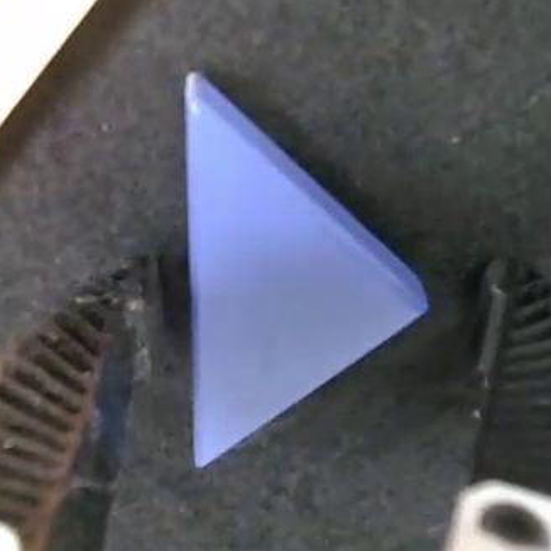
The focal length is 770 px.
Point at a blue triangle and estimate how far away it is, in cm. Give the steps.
Pixel: (298, 289)
Endpoints: (191, 270), (402, 264)
Apparent span = sqrt((402 - 191)**2 + (270 - 264)**2) = 211 px
Physical span ~ 3.1 cm
Distance from the camera = focal length * physical span / apparent span = 770 * 3.1 / 211 = 11.3 cm
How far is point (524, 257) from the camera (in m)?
0.115
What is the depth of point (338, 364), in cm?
11.5
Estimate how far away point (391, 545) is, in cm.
14.6
